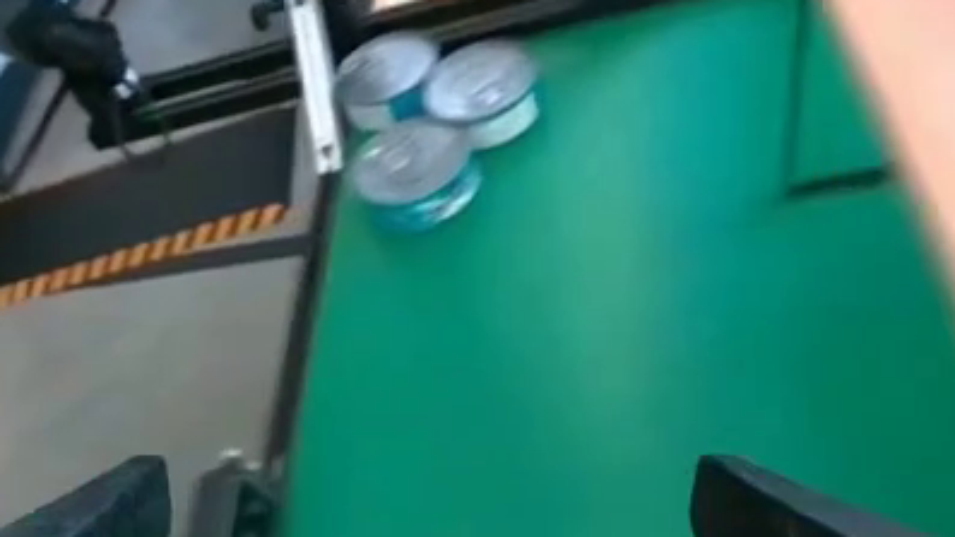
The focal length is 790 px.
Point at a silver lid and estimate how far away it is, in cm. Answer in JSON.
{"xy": [414, 155], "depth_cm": 55.4}
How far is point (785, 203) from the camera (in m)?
0.467
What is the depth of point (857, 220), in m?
0.444
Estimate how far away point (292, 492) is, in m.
0.472
